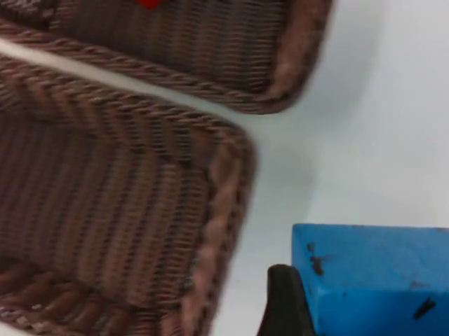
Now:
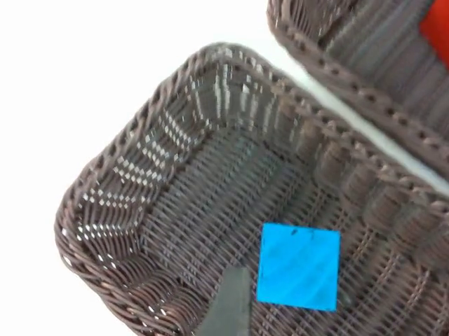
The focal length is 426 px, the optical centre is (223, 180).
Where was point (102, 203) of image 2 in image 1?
out of view
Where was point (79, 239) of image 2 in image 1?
out of view
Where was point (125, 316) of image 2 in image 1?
out of view
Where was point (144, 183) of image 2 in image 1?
out of view
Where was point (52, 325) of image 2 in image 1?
out of view
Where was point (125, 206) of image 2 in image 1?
out of view
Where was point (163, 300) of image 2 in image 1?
out of view
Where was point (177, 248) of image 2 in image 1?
out of view
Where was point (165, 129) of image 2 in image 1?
out of view
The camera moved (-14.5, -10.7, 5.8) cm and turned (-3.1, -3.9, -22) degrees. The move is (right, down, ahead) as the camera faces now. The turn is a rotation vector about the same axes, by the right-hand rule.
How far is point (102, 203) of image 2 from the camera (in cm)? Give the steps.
In image 1: out of view, so can't triangulate
Estimated depth ≈ 30.4 cm
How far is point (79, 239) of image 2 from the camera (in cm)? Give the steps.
In image 1: out of view, so can't triangulate
Estimated depth ≈ 29.0 cm
